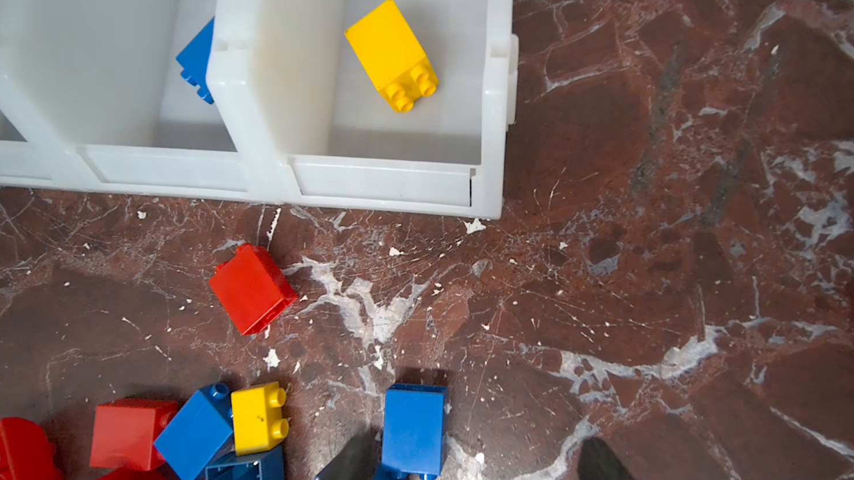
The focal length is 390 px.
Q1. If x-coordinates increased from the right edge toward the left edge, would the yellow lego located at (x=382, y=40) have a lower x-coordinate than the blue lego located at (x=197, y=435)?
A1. Yes.

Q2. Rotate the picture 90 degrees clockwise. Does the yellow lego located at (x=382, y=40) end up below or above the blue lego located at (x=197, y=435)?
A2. Below.

